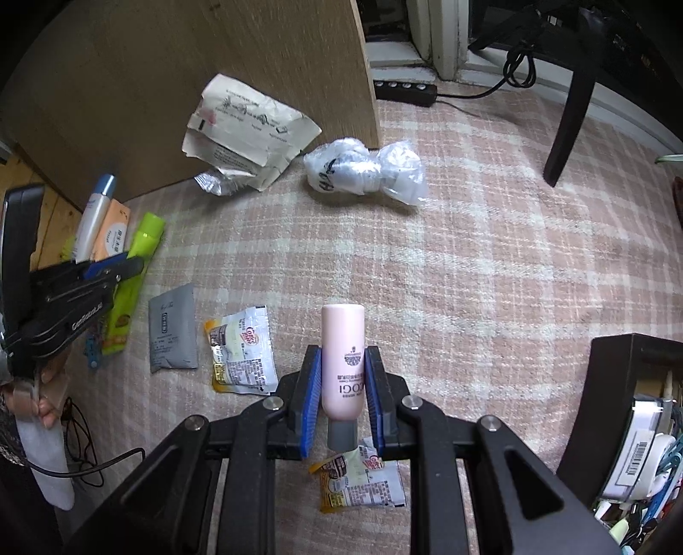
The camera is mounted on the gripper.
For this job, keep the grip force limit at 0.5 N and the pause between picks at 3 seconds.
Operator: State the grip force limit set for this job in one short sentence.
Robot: The grip force limit is 0.5 N.
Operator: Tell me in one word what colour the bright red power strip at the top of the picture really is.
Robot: Black
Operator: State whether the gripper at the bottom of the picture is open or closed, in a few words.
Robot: Closed on a bottle
Operator: Please tell me the depth of the grey sachet seen at (173, 333) as seen from the camera.
Robot: About 19.5 centimetres.
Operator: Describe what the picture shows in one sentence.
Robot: A black gripper with blue pads holds a pale pink bottle over a checked cloth scattered with packets, with a second gripper device at the left and an open dark box of items at the lower right.
Operator: Can you measure pixel (153, 259) to the pale pink bottle seen at (342, 354)?
Robot: About 24.6 centimetres.
Operator: Can you see whether the pale pink bottle seen at (342, 354) or the black power strip seen at (406, 92) is farther from the camera?
Robot: The black power strip.
